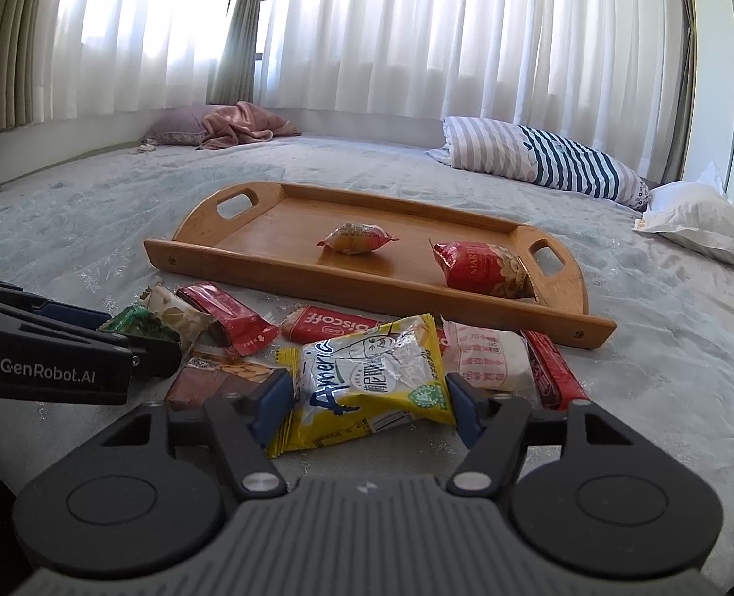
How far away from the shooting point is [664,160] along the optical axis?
4.322 feet

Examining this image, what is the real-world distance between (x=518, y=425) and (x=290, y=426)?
0.084m

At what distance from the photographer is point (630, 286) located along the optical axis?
0.355 metres

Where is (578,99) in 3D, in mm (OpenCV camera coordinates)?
(1031, -965, 1348)

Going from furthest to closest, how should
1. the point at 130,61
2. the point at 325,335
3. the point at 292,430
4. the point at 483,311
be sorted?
the point at 130,61
the point at 483,311
the point at 325,335
the point at 292,430

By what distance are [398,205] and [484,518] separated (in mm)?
444

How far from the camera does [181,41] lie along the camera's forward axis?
108.1cm

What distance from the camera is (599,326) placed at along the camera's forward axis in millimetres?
228

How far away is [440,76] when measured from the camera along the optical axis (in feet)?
4.797

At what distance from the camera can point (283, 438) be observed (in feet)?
0.414

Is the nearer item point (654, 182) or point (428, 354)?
point (428, 354)

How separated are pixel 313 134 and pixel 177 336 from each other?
174.6 cm

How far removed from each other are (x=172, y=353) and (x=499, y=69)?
1790 mm

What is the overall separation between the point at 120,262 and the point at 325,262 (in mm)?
187

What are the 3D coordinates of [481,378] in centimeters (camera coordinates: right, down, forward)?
(5.4, 3.8, 16.3)

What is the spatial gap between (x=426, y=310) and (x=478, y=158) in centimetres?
106.0

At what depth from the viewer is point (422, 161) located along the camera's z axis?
1.165 metres

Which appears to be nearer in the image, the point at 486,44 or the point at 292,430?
the point at 292,430

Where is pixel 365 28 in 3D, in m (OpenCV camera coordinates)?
(-0.011, -1.305, 1.405)

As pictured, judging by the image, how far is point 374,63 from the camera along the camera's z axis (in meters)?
1.483

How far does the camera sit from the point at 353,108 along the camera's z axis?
160.4 cm

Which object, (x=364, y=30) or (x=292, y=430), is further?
(x=364, y=30)

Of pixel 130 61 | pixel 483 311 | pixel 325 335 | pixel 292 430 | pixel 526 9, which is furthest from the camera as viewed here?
pixel 526 9
